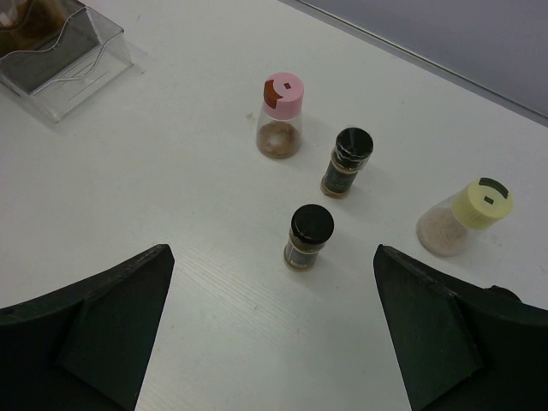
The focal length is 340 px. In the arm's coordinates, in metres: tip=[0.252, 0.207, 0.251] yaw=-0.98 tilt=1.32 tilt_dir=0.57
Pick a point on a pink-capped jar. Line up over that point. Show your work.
Pink-capped jar: pixel (280, 120)
Where the gripper would land: (262, 324)
Error right in the picture ≈ 0.019 m
Error up in the picture ≈ 0.223 m
Picture right, in the arm's axes = (cos(yaw), sin(yaw)) = (cos(-0.98), sin(-0.98)) = (0.557, -0.830)
Picture up, in the arm's axes = (-sin(yaw), cos(yaw)) = (0.830, 0.557)
Move = error right × picture right + error up × picture up = 0.019 × (0.557, -0.830) + 0.223 × (0.830, 0.557) = (0.196, 0.108) m
Target = tip + move = (0.252, 0.207) + (0.196, 0.108) = (0.448, 0.315) m
Length of the move = √(0.196² + 0.108²) = 0.224 m
Lined up before the move (within 0.02 m)? 0.224 ≥ 0.02, so no
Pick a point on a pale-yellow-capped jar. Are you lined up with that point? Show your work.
Pale-yellow-capped jar: pixel (448, 227)
Where the gripper would land: (262, 324)
Error right in the picture ≈ 0.208 m
Error up in the picture ≈ 0.098 m
Picture right, in the arm's axes = (cos(yaw), sin(yaw)) = (cos(-0.98), sin(-0.98)) = (0.557, -0.830)
Picture up, in the arm's axes = (-sin(yaw), cos(yaw)) = (0.830, 0.557)
Move = error right × picture right + error up × picture up = 0.208 × (0.557, -0.830) + 0.098 × (0.830, 0.557) = (0.197, -0.118) m
Target = tip + move = (0.252, 0.207) + (0.197, -0.118) = (0.449, 0.089) m
Length of the move = √(0.197² + (-0.118)²) = 0.230 m
Lined up (within 0.02 m)? 0.230 ≥ 0.02, so no
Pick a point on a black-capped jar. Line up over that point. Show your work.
Black-capped jar: pixel (312, 224)
Where the gripper would land: (262, 324)
Error right in the picture ≈ 0.045 m
Error up in the picture ≈ 0.076 m
Picture right, in the arm's axes = (cos(yaw), sin(yaw)) = (cos(-0.98), sin(-0.98)) = (0.557, -0.830)
Picture up, in the arm's axes = (-sin(yaw), cos(yaw)) = (0.830, 0.557)
Move = error right × picture right + error up × picture up = 0.045 × (0.557, -0.830) + 0.076 × (0.830, 0.557) = (0.088, 0.005) m
Target = tip + move = (0.252, 0.207) + (0.088, 0.005) = (0.340, 0.212) m
Length of the move = √(0.088² + 0.005²) = 0.088 m
Lined up before the move (within 0.02 m)? 0.088 ≥ 0.02, so no
